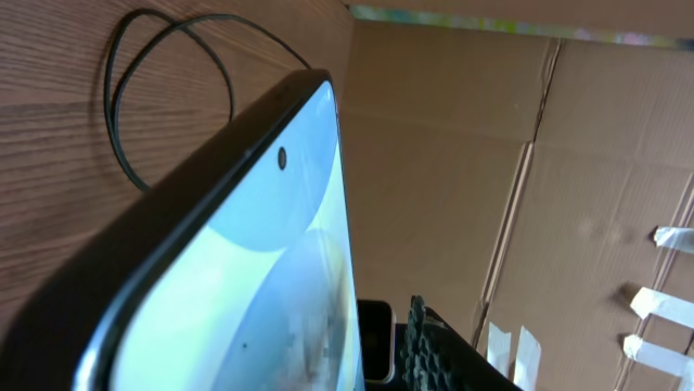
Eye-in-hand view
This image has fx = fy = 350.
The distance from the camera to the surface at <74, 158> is 29.7 cm.
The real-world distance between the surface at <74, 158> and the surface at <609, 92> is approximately 88.9 cm.
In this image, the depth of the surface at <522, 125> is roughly 76.4 cm.
